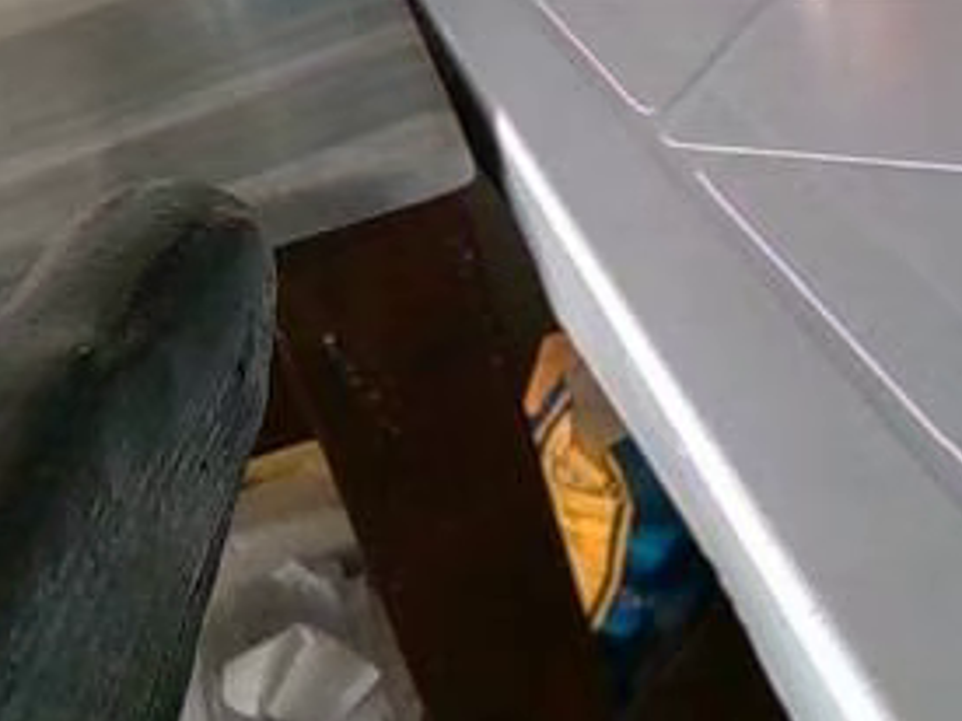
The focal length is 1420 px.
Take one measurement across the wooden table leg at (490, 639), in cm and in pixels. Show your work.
Actual span ≈ 5.9 cm
Opposite edges: (408, 663), (580, 614)
Apparent span = √((580 − 408)² + (663 − 614)²) = 179 px
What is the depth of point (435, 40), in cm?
46.8
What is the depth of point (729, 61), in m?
0.37
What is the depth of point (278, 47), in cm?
47.2
